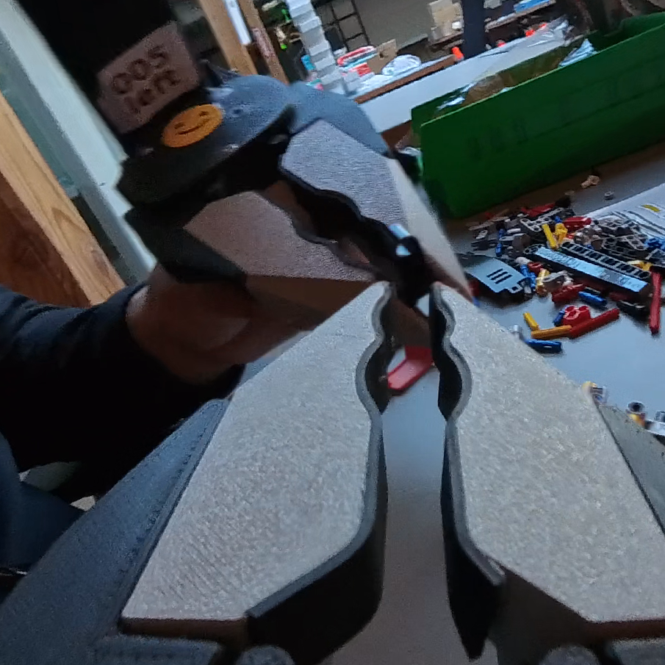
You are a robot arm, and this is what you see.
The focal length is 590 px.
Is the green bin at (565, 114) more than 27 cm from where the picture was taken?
yes
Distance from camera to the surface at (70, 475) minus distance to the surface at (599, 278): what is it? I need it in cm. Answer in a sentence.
The depth gap between the surface at (599, 278) and the farther surface at (70, 475) is 11.8 cm.
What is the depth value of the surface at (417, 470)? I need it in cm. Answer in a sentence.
From the viewpoint of this photo, the surface at (417, 470) is 27.7 cm away.
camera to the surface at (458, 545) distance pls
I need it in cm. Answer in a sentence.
The camera sees the surface at (458, 545) at a depth of 7.1 cm.
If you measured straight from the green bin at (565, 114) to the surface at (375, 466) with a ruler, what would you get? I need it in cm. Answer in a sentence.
Going straight from the green bin at (565, 114) to the surface at (375, 466) covers 55.4 cm.
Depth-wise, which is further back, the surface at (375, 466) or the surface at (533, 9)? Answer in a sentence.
Looking at the surface at (375, 466) and the surface at (533, 9), the one further back is the surface at (533, 9).
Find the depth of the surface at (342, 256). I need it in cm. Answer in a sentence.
Looking through the camera, the surface at (342, 256) is about 17.8 cm away.
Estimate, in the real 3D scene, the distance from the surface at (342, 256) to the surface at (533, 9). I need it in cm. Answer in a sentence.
The distance of the surface at (342, 256) from the surface at (533, 9) is about 526.2 cm.
